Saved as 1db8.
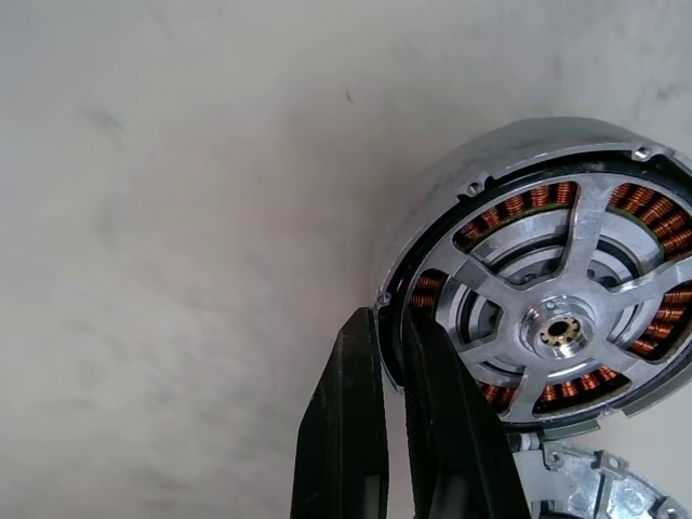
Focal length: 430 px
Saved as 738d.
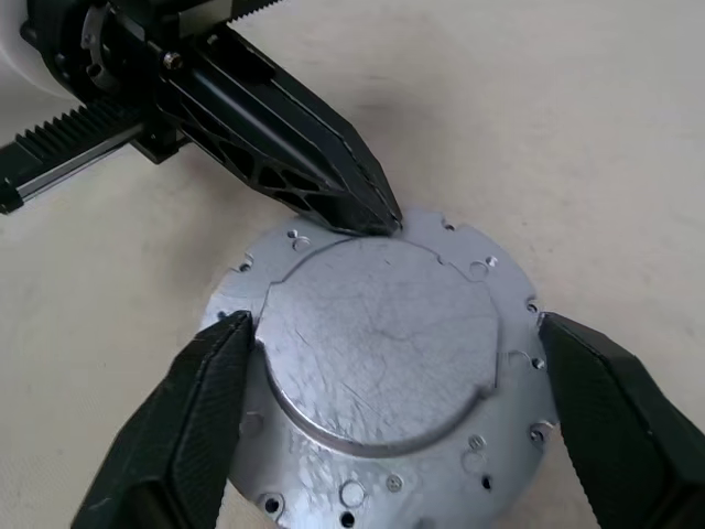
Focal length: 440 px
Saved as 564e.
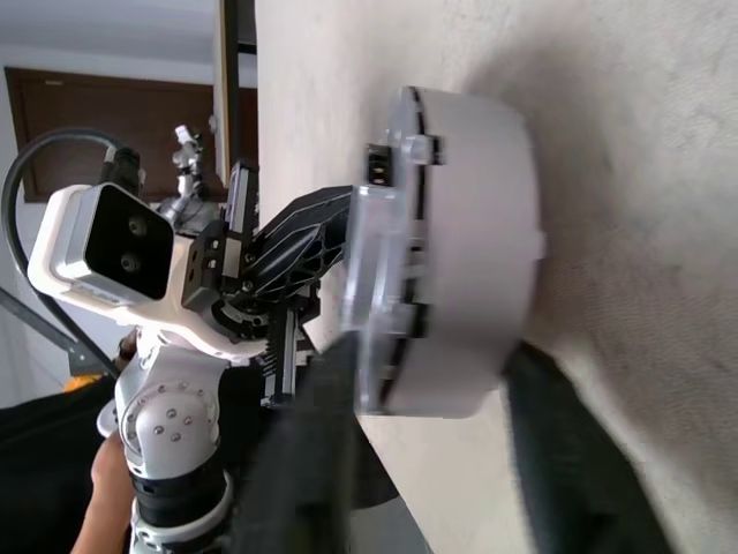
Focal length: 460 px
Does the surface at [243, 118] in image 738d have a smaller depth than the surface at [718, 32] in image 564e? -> no
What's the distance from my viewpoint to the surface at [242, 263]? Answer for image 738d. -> 11.2cm
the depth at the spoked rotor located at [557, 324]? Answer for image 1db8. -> 9.7cm
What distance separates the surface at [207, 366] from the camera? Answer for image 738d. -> 7.7cm
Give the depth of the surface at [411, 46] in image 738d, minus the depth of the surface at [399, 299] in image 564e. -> 14.0cm
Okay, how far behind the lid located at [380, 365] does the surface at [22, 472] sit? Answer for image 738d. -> 3.5cm
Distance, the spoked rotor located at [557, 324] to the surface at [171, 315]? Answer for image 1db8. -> 10.3cm
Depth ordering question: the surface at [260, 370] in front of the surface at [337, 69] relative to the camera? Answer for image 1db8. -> no
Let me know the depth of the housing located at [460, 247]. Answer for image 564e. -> 8.5cm
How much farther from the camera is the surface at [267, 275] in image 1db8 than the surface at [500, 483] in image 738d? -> 4.3cm
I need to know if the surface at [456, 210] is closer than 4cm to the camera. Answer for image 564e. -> no
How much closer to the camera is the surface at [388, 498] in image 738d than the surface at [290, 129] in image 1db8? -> 3.3cm
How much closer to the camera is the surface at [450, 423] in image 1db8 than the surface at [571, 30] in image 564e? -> 3.9cm
